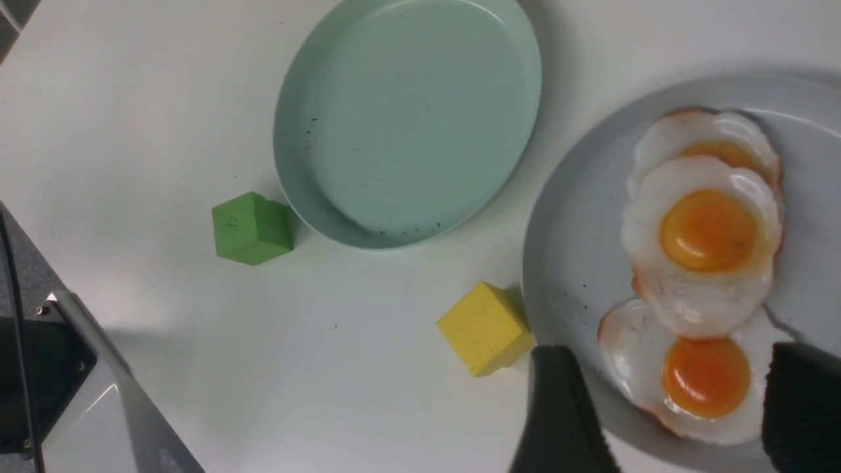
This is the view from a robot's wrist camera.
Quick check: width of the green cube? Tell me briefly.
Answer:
Something like 0.047 meters.
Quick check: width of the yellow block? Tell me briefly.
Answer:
Something like 0.037 meters.
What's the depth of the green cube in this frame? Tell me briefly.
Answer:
Maybe 0.376 meters.
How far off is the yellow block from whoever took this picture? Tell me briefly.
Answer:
0.301 meters or so.
